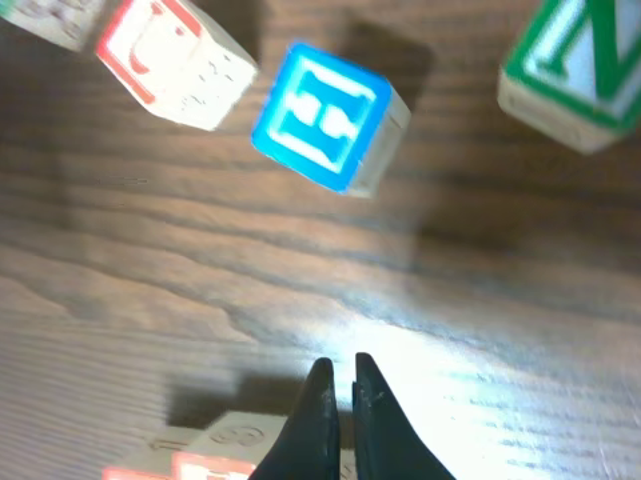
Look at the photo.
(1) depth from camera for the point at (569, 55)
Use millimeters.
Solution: 91
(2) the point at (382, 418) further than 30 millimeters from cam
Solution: yes
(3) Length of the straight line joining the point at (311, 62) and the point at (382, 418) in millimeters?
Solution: 87
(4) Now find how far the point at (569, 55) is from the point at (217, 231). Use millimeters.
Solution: 121
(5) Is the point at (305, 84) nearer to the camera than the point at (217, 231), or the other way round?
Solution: point at (305, 84)
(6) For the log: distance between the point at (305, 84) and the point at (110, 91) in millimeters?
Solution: 103
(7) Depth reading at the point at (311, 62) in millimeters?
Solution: 112
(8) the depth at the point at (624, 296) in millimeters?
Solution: 116
